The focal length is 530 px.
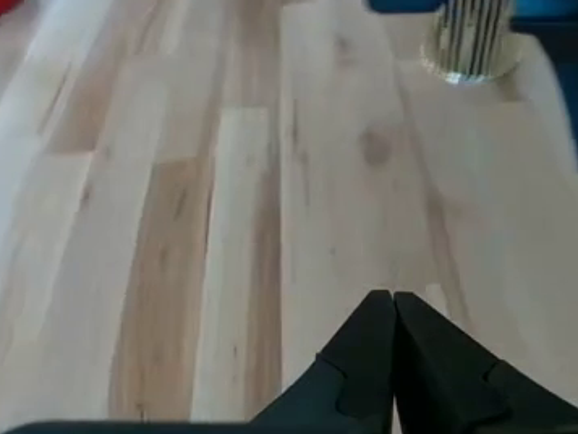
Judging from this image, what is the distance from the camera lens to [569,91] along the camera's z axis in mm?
204

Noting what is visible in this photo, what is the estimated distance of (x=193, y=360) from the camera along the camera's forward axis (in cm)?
27.4

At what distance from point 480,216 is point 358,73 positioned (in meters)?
0.166

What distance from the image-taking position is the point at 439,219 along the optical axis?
30.9 cm

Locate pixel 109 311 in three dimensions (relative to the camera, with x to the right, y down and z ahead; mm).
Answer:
(-98, 52, 300)

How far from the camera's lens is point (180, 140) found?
1.270 feet

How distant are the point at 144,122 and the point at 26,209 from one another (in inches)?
3.97

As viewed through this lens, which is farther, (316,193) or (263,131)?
(263,131)

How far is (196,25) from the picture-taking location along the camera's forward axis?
1.598ft

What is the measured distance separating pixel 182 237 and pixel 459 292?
16.7 cm

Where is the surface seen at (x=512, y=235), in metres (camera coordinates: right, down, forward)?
(0.131, 0.011, 0.294)

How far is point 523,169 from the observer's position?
325 millimetres

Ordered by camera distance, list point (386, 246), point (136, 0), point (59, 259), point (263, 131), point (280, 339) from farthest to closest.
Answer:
point (136, 0) → point (263, 131) → point (59, 259) → point (386, 246) → point (280, 339)

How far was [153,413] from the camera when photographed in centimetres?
25.8

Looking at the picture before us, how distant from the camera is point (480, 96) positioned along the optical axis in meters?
0.376

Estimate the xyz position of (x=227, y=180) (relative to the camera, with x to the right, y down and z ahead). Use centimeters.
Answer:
(-3.9, -2.4, 35.4)

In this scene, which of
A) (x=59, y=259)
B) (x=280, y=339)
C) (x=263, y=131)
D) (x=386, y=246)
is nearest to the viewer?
(x=280, y=339)

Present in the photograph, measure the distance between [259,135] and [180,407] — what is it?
0.195m

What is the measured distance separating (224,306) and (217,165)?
11.2 cm

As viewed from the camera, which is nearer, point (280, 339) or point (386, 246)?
point (280, 339)

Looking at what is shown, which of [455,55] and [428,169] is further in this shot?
[455,55]

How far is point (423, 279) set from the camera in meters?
0.284

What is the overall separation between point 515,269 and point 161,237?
8.26 inches
